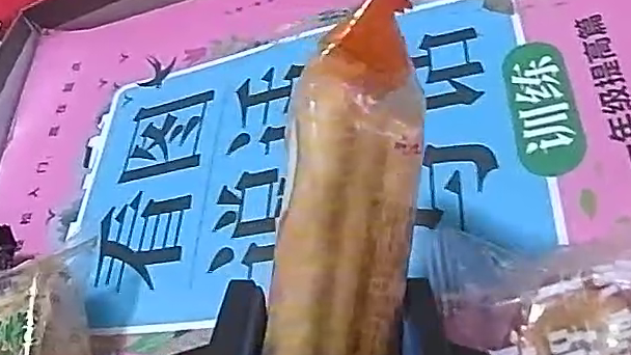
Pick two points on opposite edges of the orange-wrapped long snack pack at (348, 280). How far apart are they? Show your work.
Physical size: about 2.2 cm
Edges: (273, 271), (404, 287)
Size in pixels = sqrt((404 - 273)^2 + (287 - 271)^2) = 132 px
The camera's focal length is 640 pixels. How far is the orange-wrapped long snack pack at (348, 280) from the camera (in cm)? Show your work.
Depth = focal length * physical size / size in pixels = 640 * 2.2 / 132 = 10.7 cm
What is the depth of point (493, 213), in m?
0.165
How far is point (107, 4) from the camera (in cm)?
29.5
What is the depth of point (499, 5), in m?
0.213
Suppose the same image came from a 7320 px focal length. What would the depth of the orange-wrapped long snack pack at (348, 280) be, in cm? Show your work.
Depth = focal length * physical size / size in pixels = 7320 * 2.2 / 132 = 122.0 cm
